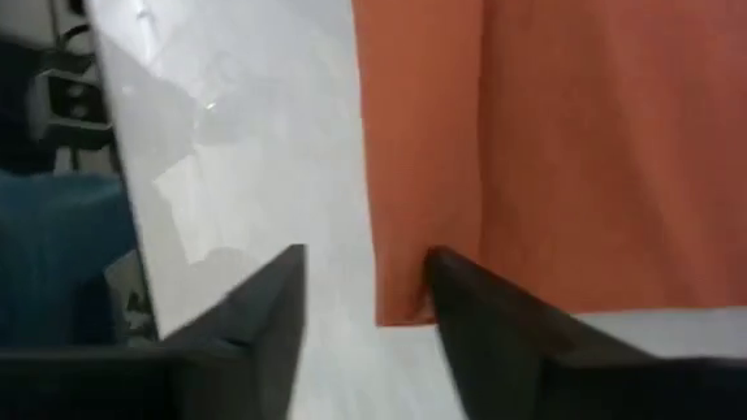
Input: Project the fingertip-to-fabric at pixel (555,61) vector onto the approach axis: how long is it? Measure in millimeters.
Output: 47mm
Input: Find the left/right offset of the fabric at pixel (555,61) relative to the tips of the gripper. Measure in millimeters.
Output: right 62mm
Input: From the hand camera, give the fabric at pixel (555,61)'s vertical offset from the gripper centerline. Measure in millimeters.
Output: up 46mm
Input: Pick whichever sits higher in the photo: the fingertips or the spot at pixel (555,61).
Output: the spot at pixel (555,61)
